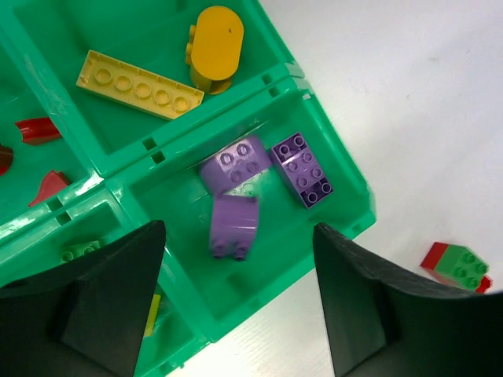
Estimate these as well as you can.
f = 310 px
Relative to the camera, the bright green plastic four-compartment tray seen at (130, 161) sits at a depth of 7.2 in.
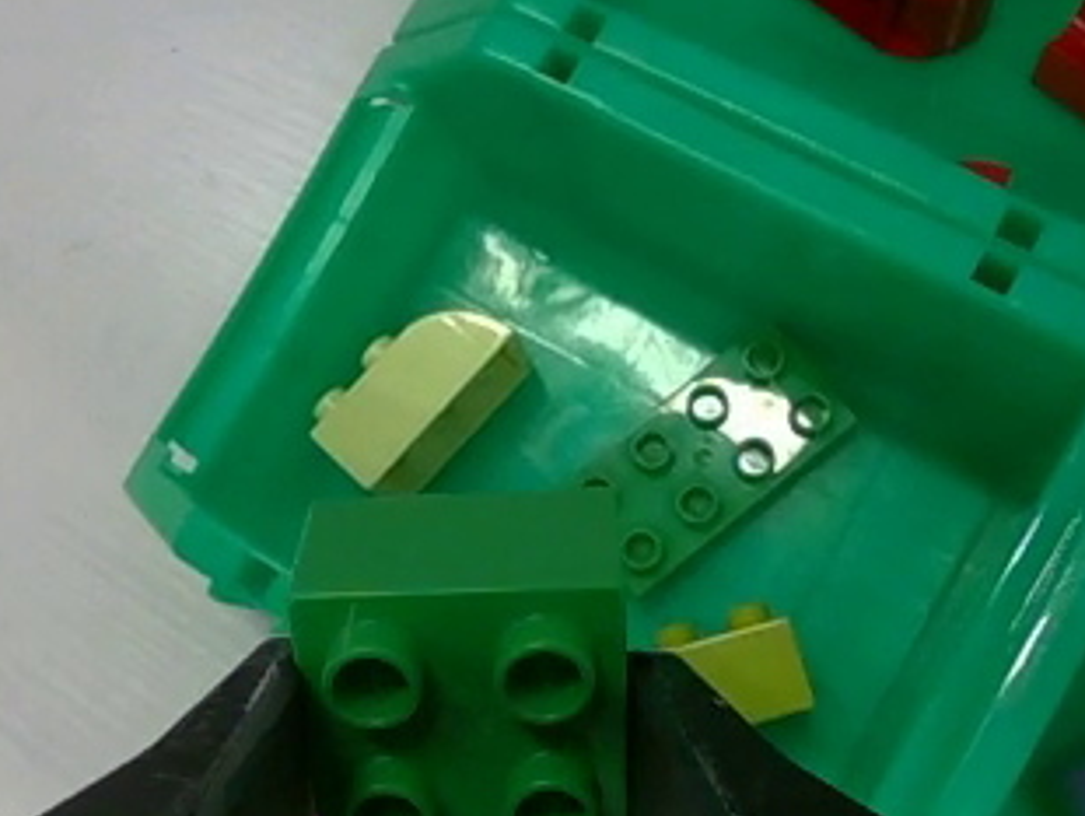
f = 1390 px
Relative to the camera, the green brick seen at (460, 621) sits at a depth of 5.1 in.
